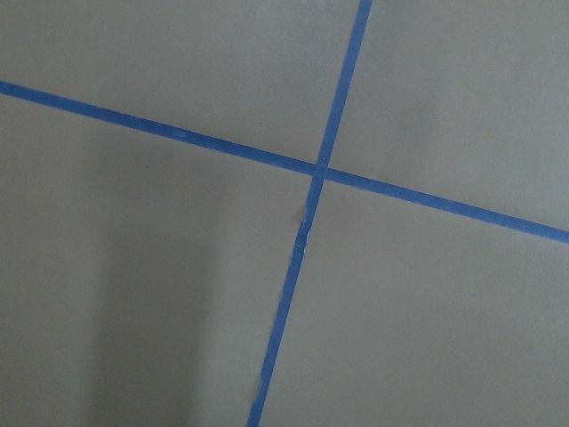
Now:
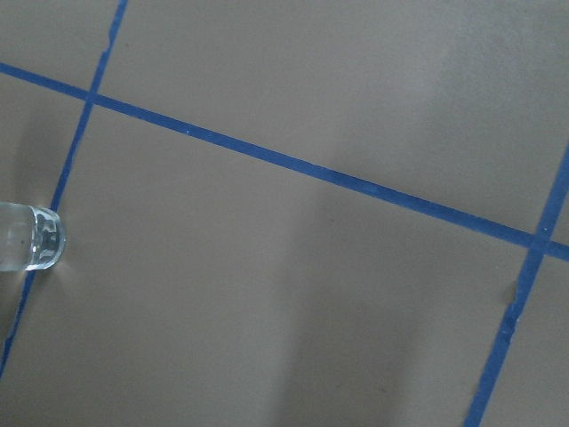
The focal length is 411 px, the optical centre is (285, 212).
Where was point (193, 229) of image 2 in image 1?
out of view
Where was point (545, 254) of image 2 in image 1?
[325, 179]
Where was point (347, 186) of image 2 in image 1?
[156, 132]
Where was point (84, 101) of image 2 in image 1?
out of view
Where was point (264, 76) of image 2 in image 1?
[58, 21]
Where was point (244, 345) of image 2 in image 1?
[70, 296]
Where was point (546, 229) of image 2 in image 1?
[324, 158]
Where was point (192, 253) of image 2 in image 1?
[0, 213]
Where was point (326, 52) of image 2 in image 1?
out of view
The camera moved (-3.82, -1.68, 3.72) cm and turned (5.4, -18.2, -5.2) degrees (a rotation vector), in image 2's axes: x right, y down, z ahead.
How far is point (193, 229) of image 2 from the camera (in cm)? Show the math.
In image 1: out of view, so can't triangulate
Depth by eye: about 35.6 cm
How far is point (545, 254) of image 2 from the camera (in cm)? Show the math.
In image 1: (325, 179)
Lens distortion: small
Corrected for the turn = (325, 179) rotated by (-5.4, 18.2, 5.2) degrees = (467, 227)
Parallax in x = 467 - 545 = -78 px
Pixels from centre = 467 - 285 = 182 px
Depth = (focal length * move right - pixels from centre * move ahead) / parallax = (411 * (-3.82) - 182 * 3.72) / (-78) = (-1570.02 - 677.04) / (-78) = -2247.06 / (-78) = 28.8 cm
